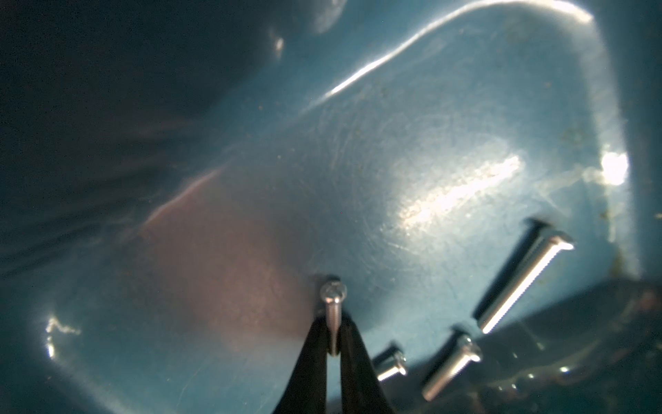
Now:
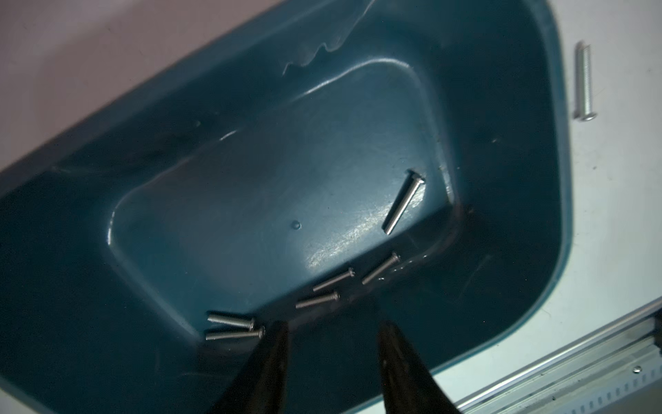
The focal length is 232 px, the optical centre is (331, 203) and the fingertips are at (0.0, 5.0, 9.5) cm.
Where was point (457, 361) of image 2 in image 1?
out of view
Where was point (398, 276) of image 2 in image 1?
[508, 402]
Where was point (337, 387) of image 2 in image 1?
out of view
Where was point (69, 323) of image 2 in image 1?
out of view
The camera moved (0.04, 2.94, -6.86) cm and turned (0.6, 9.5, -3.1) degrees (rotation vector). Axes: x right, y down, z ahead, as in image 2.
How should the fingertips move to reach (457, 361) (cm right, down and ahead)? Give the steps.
Same point in image 1: out of view, so can't triangulate
Depth ~ 12.6 cm
Right of the camera ~ 6.8 cm
Down from the camera ~ 8.1 cm
From the fingertips = (right, down, depth) - fingertips = (6.8, 8.1, 12.6) - (0.0, 5.0, 9.5) = (6.8, 3.1, 3.1) cm
Is that point where the fingertips would close? no
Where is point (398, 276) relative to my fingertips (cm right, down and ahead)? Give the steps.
Same point in image 1: (508, 402)
Lens distortion: small
Without the rotation = (508, 402) rotated by (-0.6, -9.5, 3.1) degrees = (445, 394)
Disparity in y = 394 - 276 = 118 px
Pixels from centre = 394 - 203 = 191 px
Depth = (focal length * move down - pixels from centre * move ahead) / disparity = (232 * 2.94 - 191 * (-6.86)) / 118 = (682.08 - (-1310.26)) / 118 = 1992.34 / 118 = 16.9 cm
Right of the camera ~ 4.9 cm
Down from the camera ~ 5.0 cm
From the fingertips = (right, down, depth) - fingertips = (4.9, 5.0, 16.9) - (0.0, 5.0, 9.5) = (4.9, 0.0, 7.4) cm
Is that point where the fingertips would close? no
